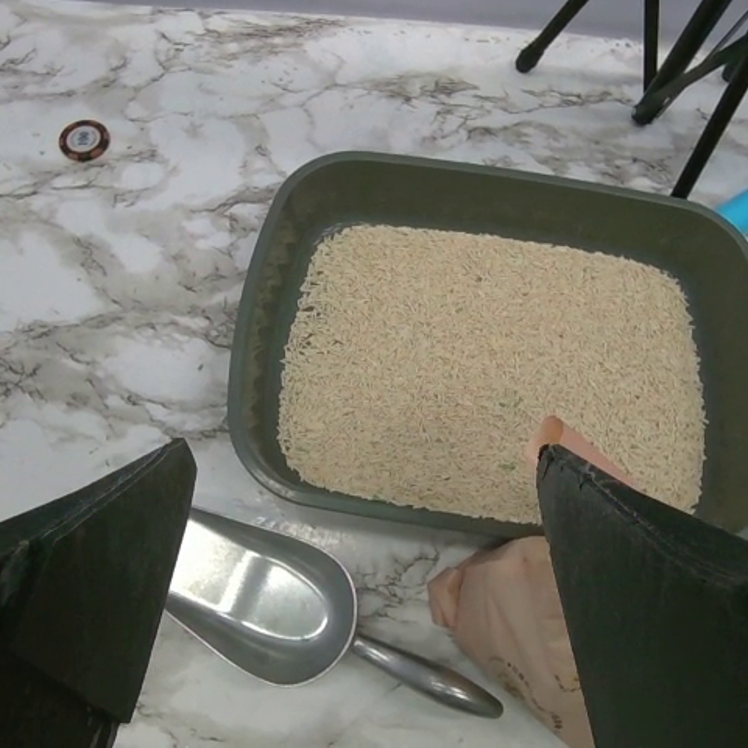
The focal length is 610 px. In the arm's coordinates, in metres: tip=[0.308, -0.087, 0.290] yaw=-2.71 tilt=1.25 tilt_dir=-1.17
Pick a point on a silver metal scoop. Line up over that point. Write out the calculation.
Silver metal scoop: at (261, 600)
Spot straight below the gripper: (344, 560)
Gap right in the picture ≈ -0.054 m
Gap up in the picture ≈ -0.026 m
Picture right, in the arm's axes = (cos(yaw), sin(yaw)) = (cos(-2.71), sin(-2.71)) = (-0.908, -0.418)
Picture up, in the arm's axes = (-sin(yaw), cos(yaw)) = (0.418, -0.908)
Move = gap right × picture right + gap up × picture up = -0.054 × (-0.908, -0.418) + (-0.026) × (0.418, -0.908) = (0.038, 0.046) m
Target = tip + move = (0.308, -0.087) + (0.038, 0.046) = (0.346, -0.041) m
Distance to move = √(0.038² + 0.046²) = 0.060 m
Lined up already (within 0.02 m)? 0.060 ≥ 0.02, so no
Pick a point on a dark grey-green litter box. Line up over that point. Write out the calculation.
Dark grey-green litter box: at (248, 318)
Spot straight below the gripper: (344, 560)
Gap right in the picture ≈ -0.066 m
Gap up in the picture ≈ 0.143 m
Picture right, in the arm's axes = (cos(yaw), sin(yaw)) = (cos(-2.71), sin(-2.71)) = (-0.908, -0.418)
Picture up, in the arm's axes = (-sin(yaw), cos(yaw)) = (0.418, -0.908)
Move = gap right × picture right + gap up × picture up = -0.066 × (-0.908, -0.418) + 0.143 × (0.418, -0.908) = (0.120, -0.102) m
Target = tip + move = (0.308, -0.087) + (0.120, -0.102) = (0.428, -0.189) m
Distance to move = √(0.120² + (-0.102)²) = 0.157 m
Lined up already (within 0.02 m)? 0.157 ≥ 0.02, so no
